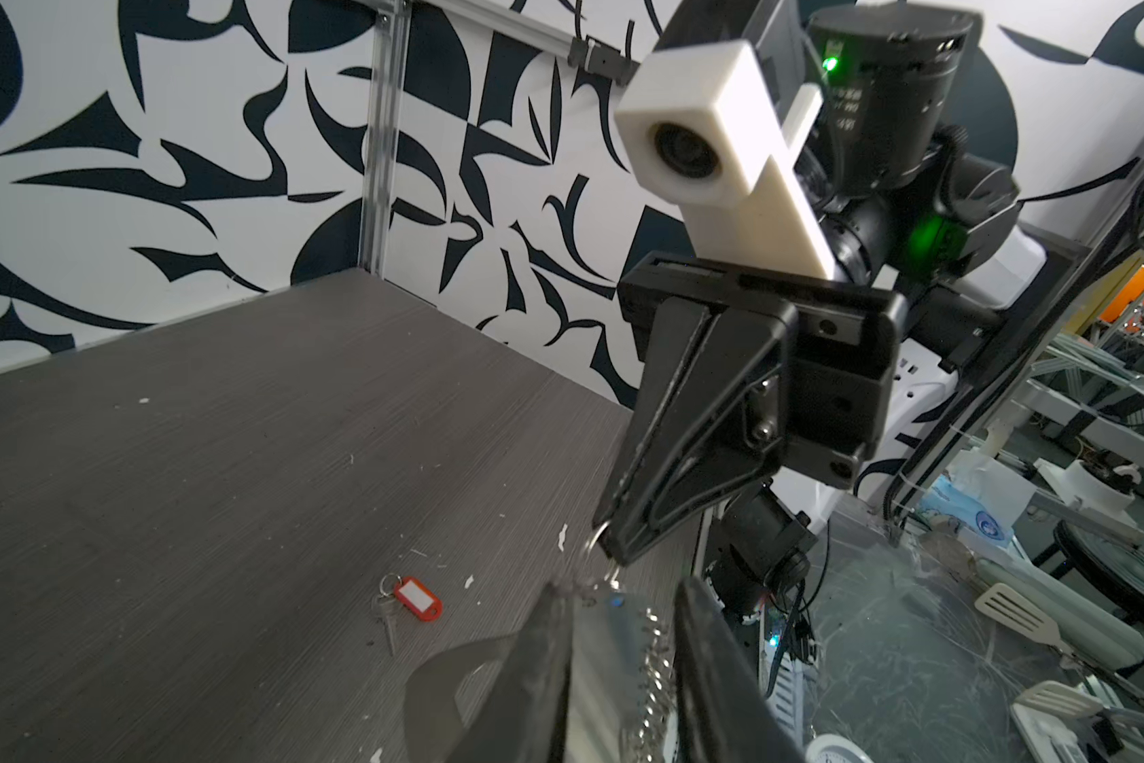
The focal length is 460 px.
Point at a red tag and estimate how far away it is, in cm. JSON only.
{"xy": [416, 597], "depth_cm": 40.7}
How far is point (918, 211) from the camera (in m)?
0.21
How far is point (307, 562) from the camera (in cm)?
40.3
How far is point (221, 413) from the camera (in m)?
0.50
